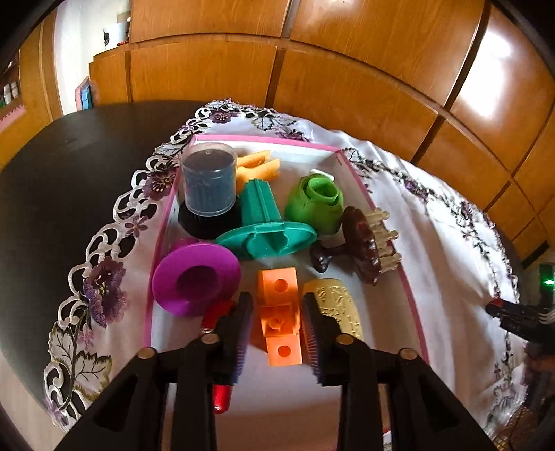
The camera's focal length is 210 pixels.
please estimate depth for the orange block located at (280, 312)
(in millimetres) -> 118mm
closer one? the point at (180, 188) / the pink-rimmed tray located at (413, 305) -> the pink-rimmed tray located at (413, 305)
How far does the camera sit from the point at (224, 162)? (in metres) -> 0.140m
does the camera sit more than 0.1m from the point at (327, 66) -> yes
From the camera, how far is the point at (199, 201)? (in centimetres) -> 15.2cm
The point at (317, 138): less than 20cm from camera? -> no
